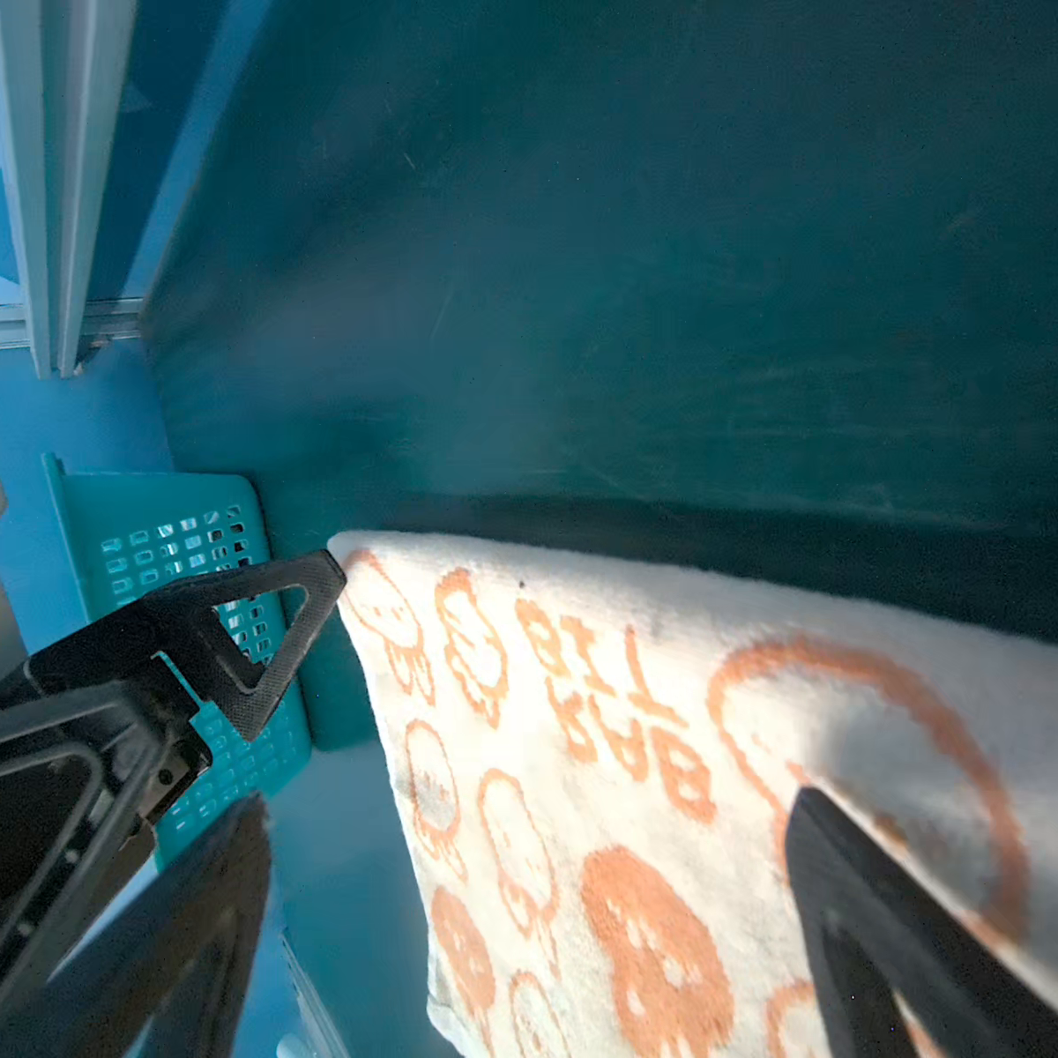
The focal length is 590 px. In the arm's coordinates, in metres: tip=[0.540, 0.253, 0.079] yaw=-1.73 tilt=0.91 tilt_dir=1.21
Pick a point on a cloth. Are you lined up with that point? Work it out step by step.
Cloth: at (612, 711)
Where the gripper would land if it went straight down: (698, 701)
Offset right in the image ≈ -0.024 m
Offset up in the image ≈ -0.017 m
Image right, in the arm's axes = (cos(yaw), sin(yaw)) = (cos(-1.73), sin(-1.73)) = (-0.159, -0.987)
Image up, in the arm's axes = (-sin(yaw), cos(yaw)) = (0.987, -0.159)
Move = offset right × image right + offset up × image up = -0.024 × (-0.159, -0.987) + (-0.017) × (0.987, -0.159) = (-0.013, 0.026) m
Target = tip + move = (0.540, 0.253) + (-0.013, 0.026) = (0.527, 0.279) m
Length of the move = √((-0.013)² + 0.026²) = 0.029 m
Lined up (within 0.02 m)? 0.029 ≥ 0.02, so no
